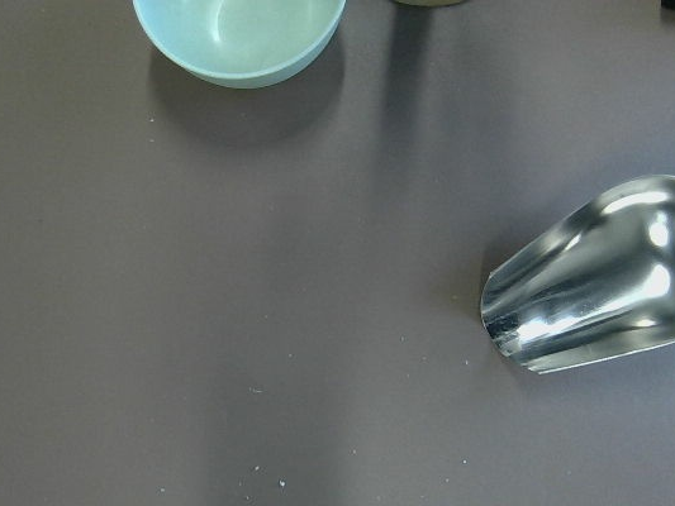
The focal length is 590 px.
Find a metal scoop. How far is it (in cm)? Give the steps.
Position in the image: (613, 277)
Opposite edges: (592, 200), (628, 354)
Apparent size = √((628 − 592)² + (354 − 200)²) = 158 px
Actual size ≈ 9.8 cm
Depth = focal length × actual size ÷ apparent size = 590 × 9.8 ÷ 158 = 36.6 cm
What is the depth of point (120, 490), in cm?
38.9
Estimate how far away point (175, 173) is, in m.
0.403
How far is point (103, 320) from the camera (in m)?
0.399
